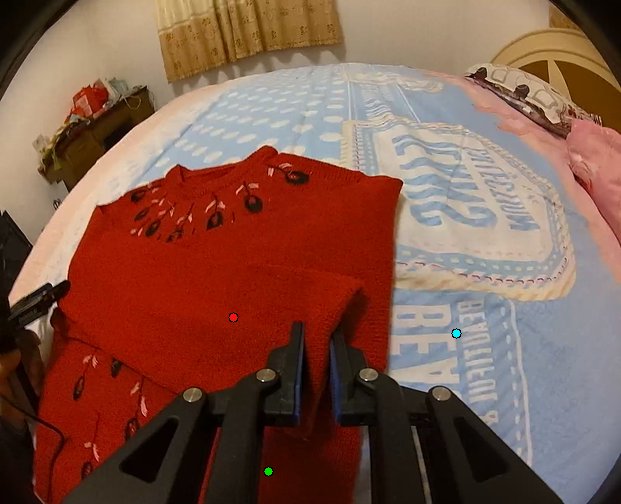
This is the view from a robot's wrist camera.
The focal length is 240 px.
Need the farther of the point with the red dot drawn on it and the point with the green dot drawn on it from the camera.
the point with the red dot drawn on it
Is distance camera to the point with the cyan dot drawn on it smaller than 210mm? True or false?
true
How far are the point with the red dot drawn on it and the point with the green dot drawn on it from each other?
roughly 92mm
